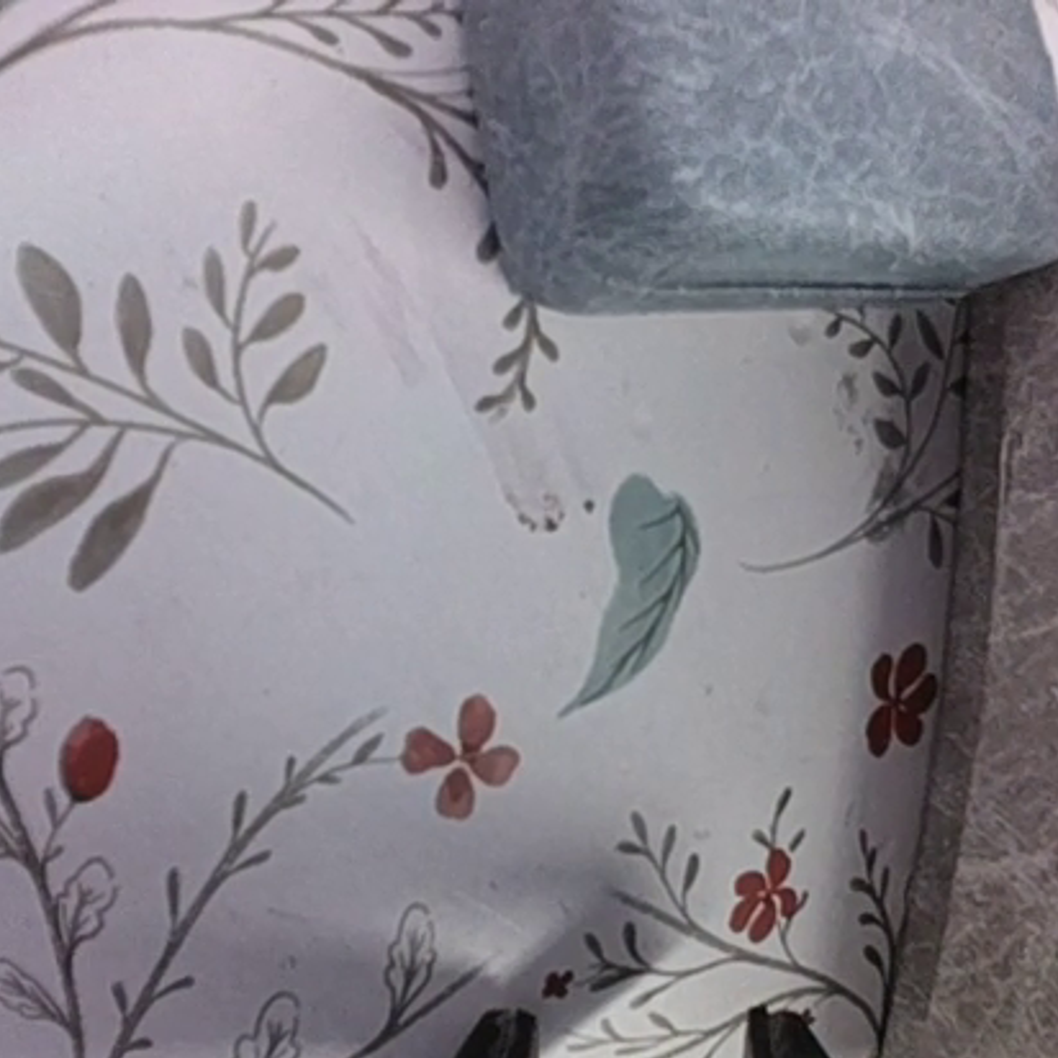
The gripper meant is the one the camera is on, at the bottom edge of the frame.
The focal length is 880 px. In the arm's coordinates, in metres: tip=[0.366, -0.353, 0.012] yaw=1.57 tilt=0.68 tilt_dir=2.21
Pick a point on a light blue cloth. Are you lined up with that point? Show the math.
Light blue cloth: pixel (689, 152)
Where the gripper would land if lowered vertically: (601, 1013)
Offset right in the image ~ -0.011 m (measured in the arm's xy plane; from this camera angle, the point appears right of the landing spot)
Offset up in the image ~ 0.088 m
Image right, in the arm's axes = (cos(yaw), sin(yaw)) = (cos(1.57), sin(1.57)) = (0.001, 1.000)
Image up, in the arm's axes = (-sin(yaw), cos(yaw)) = (-1.000, 0.001)
Move = offset right * image right + offset up * image up = -0.011 * (0.001, 1.000) + 0.088 * (-1.000, 0.001) = (-0.088, -0.011) m
Target = tip + move = (0.366, -0.353) + (-0.088, -0.011) = (0.278, -0.364) m
Length of the move = sqrt((-0.088)**2 + (-0.011)**2) = 0.089 m
Lined up (within 0.02 m)? 0.089 >= 0.02, so no
